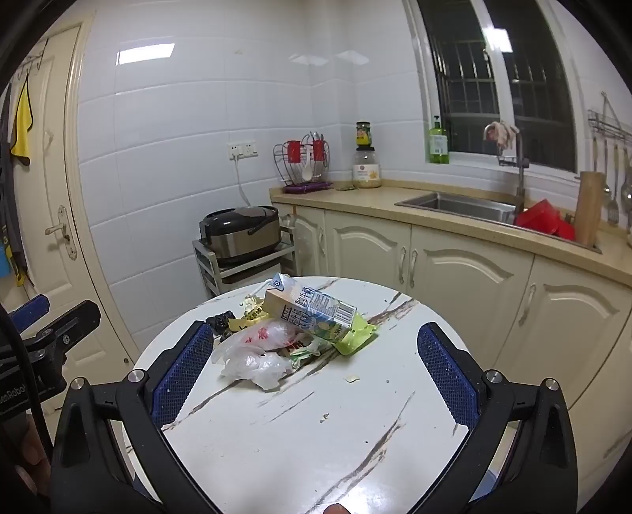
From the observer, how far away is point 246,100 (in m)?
1.11

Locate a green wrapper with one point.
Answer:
(356, 334)

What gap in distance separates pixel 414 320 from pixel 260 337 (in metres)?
0.27

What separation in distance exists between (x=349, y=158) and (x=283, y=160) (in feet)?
1.30

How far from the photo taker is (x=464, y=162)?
1.04 meters

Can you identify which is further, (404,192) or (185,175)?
(404,192)

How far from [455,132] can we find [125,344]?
213.8cm

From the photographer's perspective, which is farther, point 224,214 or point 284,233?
point 284,233

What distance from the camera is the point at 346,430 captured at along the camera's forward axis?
9.11 inches

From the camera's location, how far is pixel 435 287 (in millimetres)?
777

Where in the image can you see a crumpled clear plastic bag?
[257, 352]

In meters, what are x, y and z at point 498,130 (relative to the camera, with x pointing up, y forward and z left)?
(0.481, 0.652, -0.720)

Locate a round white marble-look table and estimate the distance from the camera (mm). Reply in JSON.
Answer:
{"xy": [316, 435], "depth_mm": 229}

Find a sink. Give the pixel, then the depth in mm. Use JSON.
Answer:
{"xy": [458, 205], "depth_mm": 973}

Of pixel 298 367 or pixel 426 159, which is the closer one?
pixel 298 367

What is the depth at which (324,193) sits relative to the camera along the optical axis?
1.26 m

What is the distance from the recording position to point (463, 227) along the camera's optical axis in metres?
0.63

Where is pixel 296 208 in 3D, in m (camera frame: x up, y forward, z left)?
(0.237, 1.241, 0.087)

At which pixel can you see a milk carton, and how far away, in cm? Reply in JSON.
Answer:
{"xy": [312, 308], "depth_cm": 29.9}

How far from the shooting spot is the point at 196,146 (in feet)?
3.38

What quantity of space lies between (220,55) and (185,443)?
1.54m

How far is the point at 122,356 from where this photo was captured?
96.0 cm
